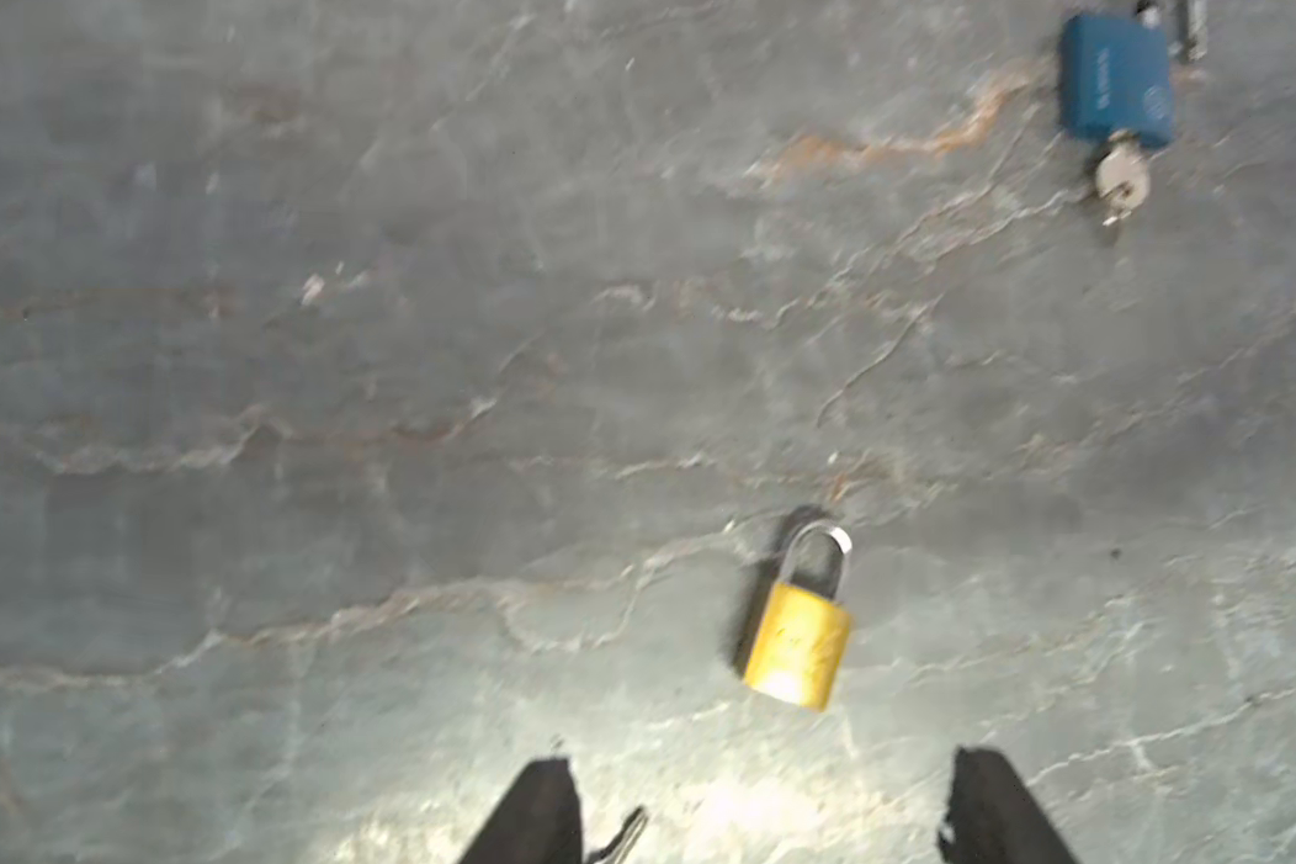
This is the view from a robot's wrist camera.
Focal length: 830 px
To shove the padlock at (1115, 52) toward the middle of the image, which side of it do you press on, right or left?
=> Right
If a laser pointer held at the brass lock put its dot on the padlock, in which direction across the image was it shining, right or left?
=> Right
Cropping in from just one edge, from which edge, top or bottom, would the padlock survive longer than the brass lock?
=> Bottom
